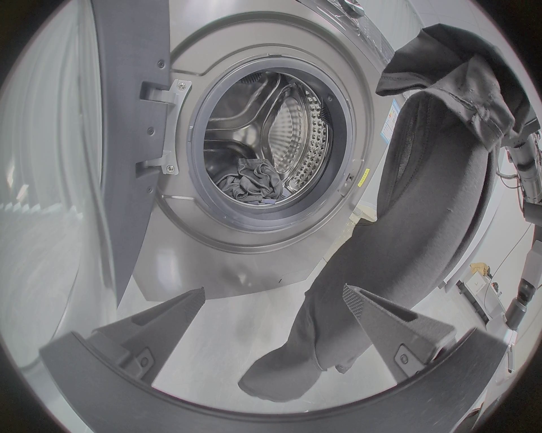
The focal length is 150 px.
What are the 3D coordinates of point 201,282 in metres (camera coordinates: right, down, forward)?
(-0.182, 0.172, 0.339)

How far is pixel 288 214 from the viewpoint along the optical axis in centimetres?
35.1

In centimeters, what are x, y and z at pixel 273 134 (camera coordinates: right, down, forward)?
(0.9, -29.4, 48.8)

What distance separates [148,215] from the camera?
14.9cm

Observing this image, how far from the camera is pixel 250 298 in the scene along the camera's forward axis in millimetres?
475

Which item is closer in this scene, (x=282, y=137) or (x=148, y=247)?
(x=148, y=247)

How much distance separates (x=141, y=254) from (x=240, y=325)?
13.54 inches

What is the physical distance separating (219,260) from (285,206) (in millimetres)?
211

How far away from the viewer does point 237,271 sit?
36.7 cm

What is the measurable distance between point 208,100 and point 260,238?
0.918ft

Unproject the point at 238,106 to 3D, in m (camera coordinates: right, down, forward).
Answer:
(-0.104, -0.347, 0.391)

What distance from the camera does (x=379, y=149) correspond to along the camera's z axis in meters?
0.32

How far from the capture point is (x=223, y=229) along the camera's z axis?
11.08 inches

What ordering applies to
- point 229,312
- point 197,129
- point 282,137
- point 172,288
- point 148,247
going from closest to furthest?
point 197,129
point 148,247
point 172,288
point 229,312
point 282,137

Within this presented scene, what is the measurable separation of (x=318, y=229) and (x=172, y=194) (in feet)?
1.17

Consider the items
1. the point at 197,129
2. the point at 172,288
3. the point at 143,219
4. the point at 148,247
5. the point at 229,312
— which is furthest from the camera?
the point at 229,312

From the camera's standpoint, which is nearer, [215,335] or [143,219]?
[143,219]

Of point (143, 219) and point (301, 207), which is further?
point (301, 207)

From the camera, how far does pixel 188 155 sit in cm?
18.5

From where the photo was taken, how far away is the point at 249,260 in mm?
362

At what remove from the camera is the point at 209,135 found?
415mm

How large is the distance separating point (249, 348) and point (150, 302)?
1.054 feet

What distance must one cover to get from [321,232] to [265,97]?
0.48 meters
